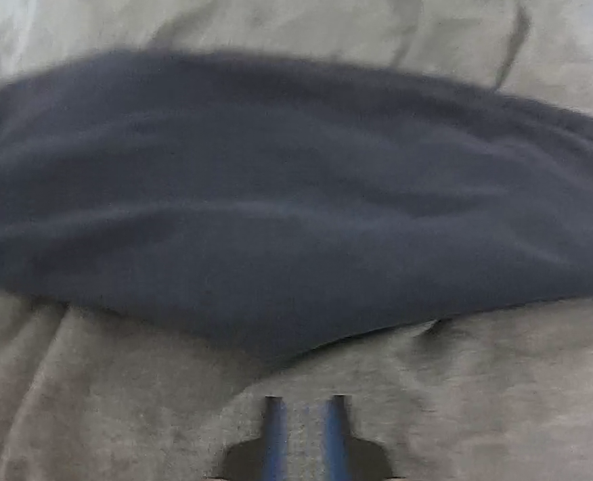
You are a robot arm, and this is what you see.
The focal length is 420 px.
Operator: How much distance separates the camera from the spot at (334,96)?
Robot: 218 millimetres, roughly.
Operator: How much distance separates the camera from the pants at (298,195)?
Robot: 189 millimetres, roughly.
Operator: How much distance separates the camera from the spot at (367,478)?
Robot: 79 millimetres, roughly.
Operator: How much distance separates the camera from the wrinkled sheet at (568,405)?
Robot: 149 millimetres, roughly.
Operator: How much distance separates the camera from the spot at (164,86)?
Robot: 211 millimetres, roughly.
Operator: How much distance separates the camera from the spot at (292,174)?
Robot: 194 millimetres, roughly.
